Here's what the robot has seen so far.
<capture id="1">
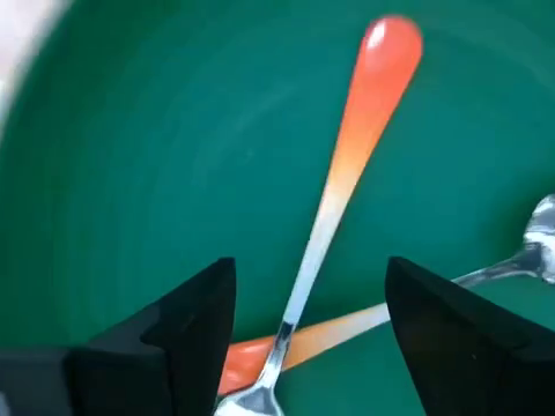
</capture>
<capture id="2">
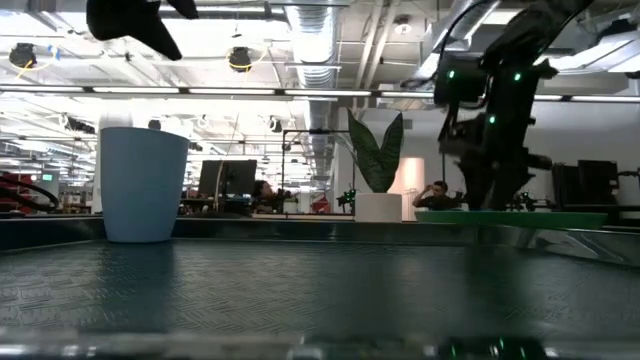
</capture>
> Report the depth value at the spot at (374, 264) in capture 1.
5.2 inches.
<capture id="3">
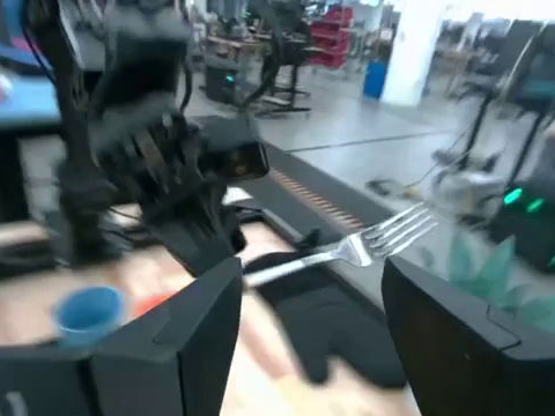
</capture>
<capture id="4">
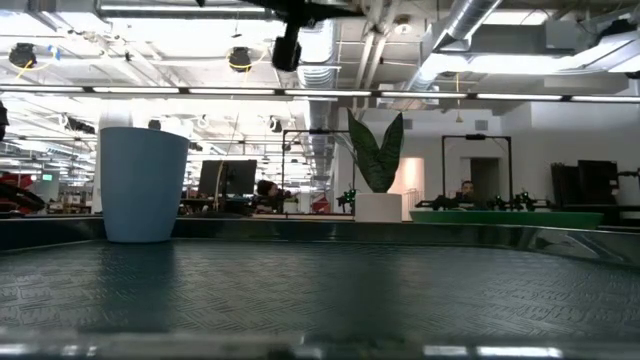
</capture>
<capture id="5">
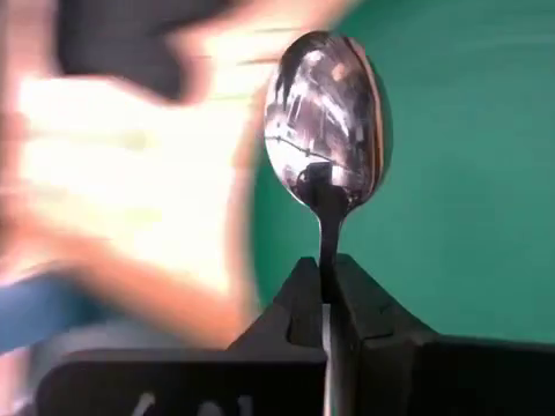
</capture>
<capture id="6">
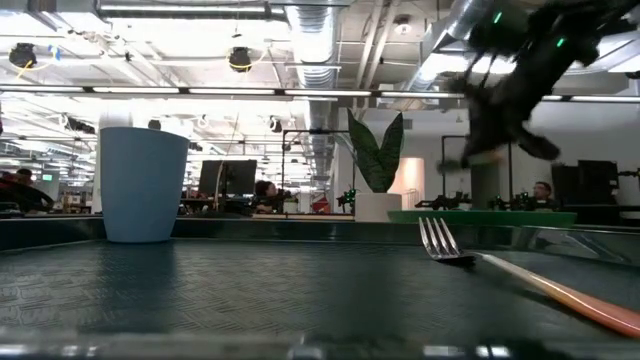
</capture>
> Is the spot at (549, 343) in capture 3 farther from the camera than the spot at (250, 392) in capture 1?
No.
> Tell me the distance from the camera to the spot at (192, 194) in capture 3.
10.1 inches.
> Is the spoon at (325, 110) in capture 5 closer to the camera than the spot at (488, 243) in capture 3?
Yes.
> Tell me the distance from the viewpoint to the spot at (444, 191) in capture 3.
143.9 inches.
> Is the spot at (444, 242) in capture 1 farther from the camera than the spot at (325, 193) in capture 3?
No.
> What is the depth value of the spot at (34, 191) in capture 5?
18.6 inches.
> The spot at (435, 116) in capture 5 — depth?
7.4 inches.
